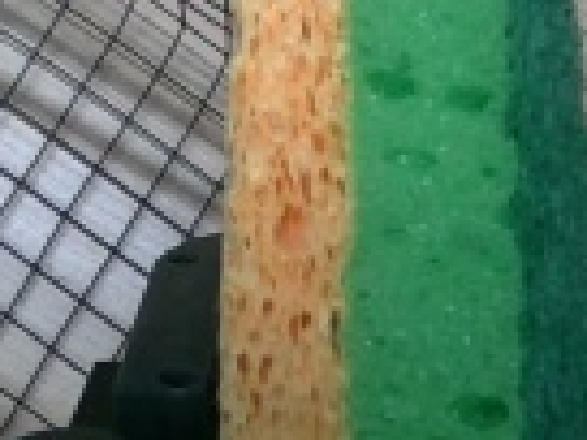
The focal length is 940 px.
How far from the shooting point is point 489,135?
67 mm

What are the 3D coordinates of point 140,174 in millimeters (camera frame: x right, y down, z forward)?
(-34, -10, 210)

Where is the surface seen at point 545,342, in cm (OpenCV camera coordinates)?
(1.7, 0.8, 6.3)

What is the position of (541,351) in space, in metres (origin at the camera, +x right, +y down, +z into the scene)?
(0.017, 0.009, 0.063)

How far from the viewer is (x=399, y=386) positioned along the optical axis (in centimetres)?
6.3

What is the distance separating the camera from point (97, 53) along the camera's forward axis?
215mm

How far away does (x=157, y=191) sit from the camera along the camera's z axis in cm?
21.0

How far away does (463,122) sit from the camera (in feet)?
0.22

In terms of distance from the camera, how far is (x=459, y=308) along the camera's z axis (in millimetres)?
64

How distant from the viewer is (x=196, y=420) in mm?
75

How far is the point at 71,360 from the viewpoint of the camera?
19.9 centimetres

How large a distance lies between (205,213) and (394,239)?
5.82 inches

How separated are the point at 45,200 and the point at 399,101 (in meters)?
0.15

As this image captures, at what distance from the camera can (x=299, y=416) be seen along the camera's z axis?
64 millimetres
